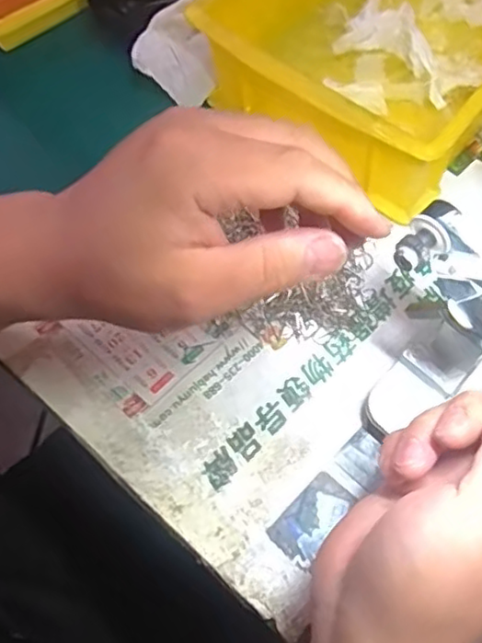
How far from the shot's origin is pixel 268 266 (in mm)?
240

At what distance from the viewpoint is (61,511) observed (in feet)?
1.615

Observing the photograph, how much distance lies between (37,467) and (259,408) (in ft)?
0.818

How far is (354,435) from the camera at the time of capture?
340 millimetres

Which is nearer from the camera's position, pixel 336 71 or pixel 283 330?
pixel 283 330

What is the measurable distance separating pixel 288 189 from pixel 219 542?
0.610ft

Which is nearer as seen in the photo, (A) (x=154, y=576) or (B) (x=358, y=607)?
(B) (x=358, y=607)

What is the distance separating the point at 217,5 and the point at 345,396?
9.82 inches

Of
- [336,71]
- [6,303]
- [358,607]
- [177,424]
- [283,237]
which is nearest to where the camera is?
[358,607]

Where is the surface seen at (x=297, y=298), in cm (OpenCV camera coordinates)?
(3.6, -1.3, 37.3)

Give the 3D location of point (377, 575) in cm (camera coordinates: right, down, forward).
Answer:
(4.7, 8.6, 20.4)

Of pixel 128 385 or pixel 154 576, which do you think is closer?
pixel 128 385

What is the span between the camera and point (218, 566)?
0.315 metres

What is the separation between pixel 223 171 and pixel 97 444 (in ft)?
0.604

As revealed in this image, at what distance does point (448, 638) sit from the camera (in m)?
0.195

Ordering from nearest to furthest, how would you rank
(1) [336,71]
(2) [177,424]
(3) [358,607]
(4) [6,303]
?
(3) [358,607] < (4) [6,303] < (2) [177,424] < (1) [336,71]

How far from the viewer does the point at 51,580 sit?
1.533 feet

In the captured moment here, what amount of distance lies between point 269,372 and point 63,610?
23.9 centimetres

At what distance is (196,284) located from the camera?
23.9 centimetres

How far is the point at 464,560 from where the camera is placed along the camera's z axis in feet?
0.630

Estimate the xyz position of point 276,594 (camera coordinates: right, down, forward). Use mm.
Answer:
(19, 136, 306)

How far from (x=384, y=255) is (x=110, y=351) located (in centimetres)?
17.2

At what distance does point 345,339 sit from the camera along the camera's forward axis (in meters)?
0.367
